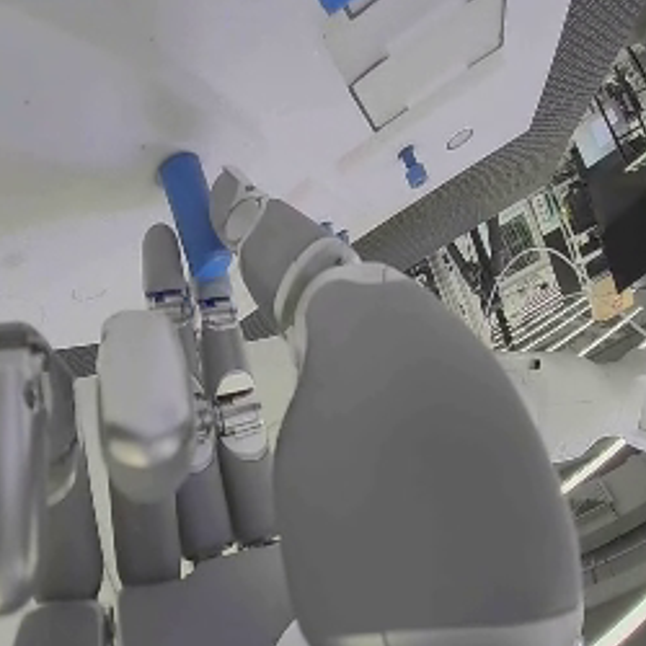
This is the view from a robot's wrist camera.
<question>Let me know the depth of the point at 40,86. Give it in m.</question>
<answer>0.072 meters or so.</answer>
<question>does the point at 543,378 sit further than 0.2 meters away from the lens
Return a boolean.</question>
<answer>true</answer>
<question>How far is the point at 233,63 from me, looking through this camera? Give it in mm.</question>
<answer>106 millimeters or so.</answer>
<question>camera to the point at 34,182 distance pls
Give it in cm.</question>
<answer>It's about 9.7 centimeters away.</answer>
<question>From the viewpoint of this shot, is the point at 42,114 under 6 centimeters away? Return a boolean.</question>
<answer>false</answer>
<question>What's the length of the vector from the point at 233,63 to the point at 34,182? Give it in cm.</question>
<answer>About 8.2 centimeters.</answer>
